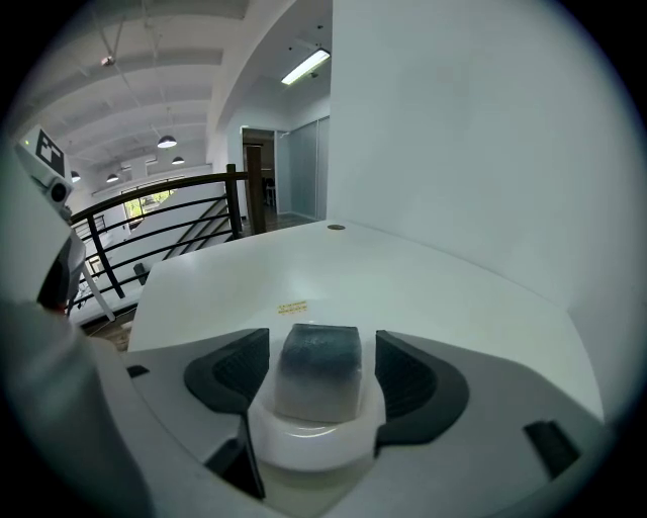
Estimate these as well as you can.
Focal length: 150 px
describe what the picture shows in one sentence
A wrist or gripper camera view of two black jaws around a greyish block over a white table, with a dark railing and a bright white interior behind.
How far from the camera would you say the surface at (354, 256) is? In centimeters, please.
Close to 29.8 centimeters.
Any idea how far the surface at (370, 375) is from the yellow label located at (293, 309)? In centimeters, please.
Just about 10.3 centimeters.
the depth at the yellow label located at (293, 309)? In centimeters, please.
16.6 centimeters from the camera.
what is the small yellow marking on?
On the white tabletop
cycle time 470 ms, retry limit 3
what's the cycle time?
The cycle time is 470 ms.
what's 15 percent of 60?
It's 9
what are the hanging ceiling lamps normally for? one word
Lighting
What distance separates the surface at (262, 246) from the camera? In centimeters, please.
I'd estimate 32.9 centimeters.
